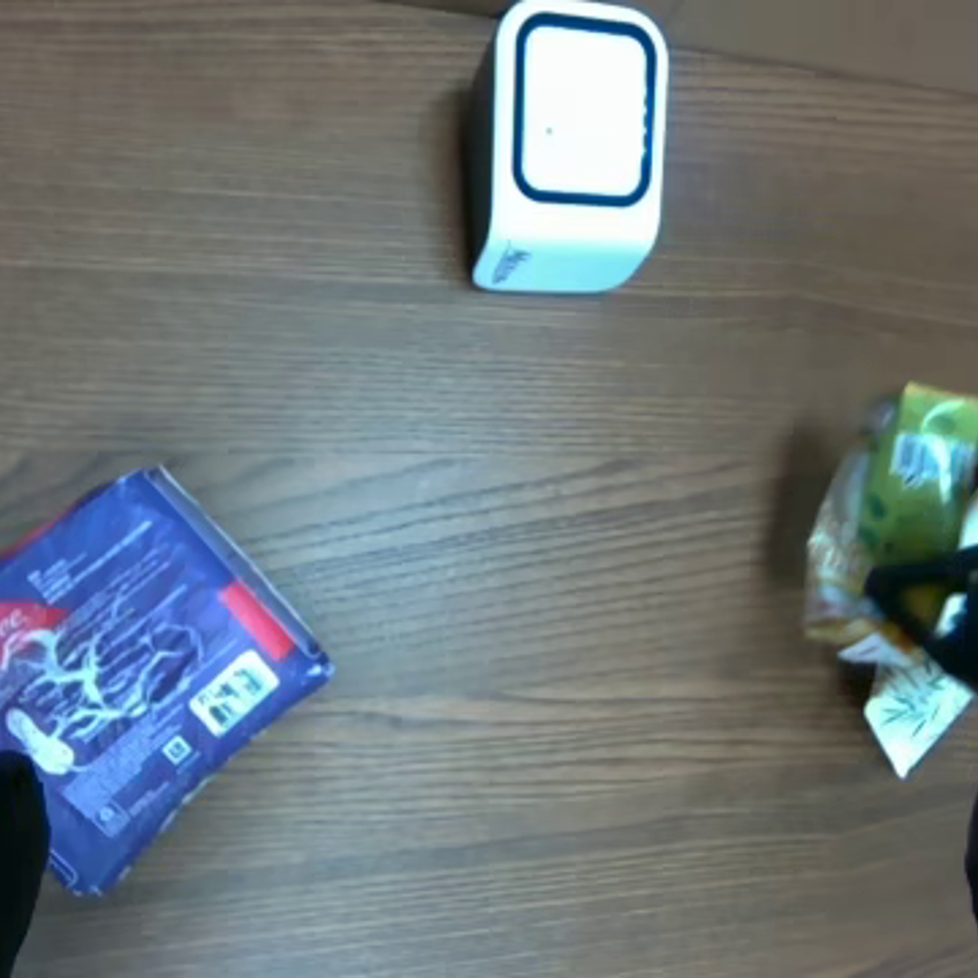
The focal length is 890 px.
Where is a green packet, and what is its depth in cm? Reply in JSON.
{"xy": [927, 446], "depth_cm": 42.4}
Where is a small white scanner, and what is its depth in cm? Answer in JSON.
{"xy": [563, 148], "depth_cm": 42.2}
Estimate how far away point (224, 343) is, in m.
0.434
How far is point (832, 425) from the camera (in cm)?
53.4
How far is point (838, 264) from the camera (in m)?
0.552
